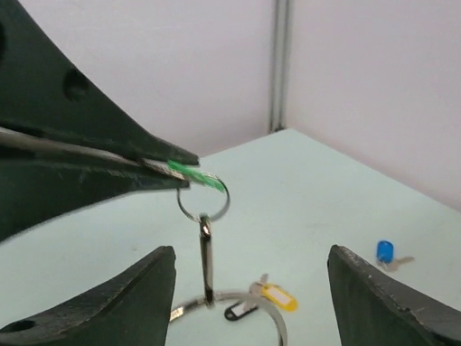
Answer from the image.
Question: In the picture, would the green key at (192, 173) be moved right or left to get to the yellow tag at (277, 296)?
Answer: right

Question: moving the gripper 7 centimetres forward: do the fingertips end up past the black tag at (237, 310)?
Answer: No.

Question: Seen in this image, does the black tag at (237, 310) lie right or left of the gripper?
Answer: left

Question: The green key at (192, 173) is fixed. To meet it, should the yellow tag at (277, 296) go farther from the camera or closer to the camera? Reply with one of those two words.
Answer: closer

